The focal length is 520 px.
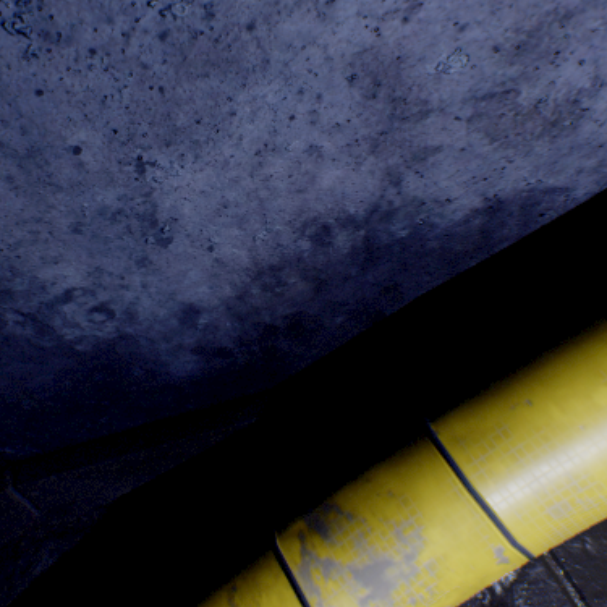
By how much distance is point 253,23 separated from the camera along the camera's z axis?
982 mm

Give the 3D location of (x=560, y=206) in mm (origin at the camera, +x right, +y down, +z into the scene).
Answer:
(673, -270, 1467)

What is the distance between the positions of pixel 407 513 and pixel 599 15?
1150mm

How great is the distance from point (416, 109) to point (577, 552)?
1.40m

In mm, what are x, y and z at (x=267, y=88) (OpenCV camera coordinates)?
(-80, -471, 1084)

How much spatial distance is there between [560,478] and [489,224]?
25.2 inches

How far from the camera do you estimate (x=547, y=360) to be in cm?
126

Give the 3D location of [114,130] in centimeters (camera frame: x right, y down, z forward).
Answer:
(-42, -38, 106)

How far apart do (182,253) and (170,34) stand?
55cm

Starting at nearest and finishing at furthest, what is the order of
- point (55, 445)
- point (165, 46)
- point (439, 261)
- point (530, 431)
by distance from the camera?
point (165, 46)
point (530, 431)
point (439, 261)
point (55, 445)

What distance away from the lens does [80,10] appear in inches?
34.7

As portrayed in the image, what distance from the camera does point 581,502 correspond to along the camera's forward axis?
123 cm

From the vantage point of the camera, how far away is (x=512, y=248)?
1.56m

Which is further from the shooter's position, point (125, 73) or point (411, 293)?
point (411, 293)

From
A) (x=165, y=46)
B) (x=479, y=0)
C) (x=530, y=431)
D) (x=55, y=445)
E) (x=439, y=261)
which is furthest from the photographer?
(x=55, y=445)

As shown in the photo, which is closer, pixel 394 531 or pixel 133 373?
pixel 394 531

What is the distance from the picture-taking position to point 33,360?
1.47 metres

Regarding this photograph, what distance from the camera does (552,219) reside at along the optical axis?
150 centimetres

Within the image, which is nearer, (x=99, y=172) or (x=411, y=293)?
(x=99, y=172)

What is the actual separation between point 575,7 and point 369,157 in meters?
0.50

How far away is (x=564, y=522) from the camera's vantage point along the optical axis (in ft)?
4.16

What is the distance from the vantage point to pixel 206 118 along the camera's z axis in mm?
1095

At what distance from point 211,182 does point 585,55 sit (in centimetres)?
87
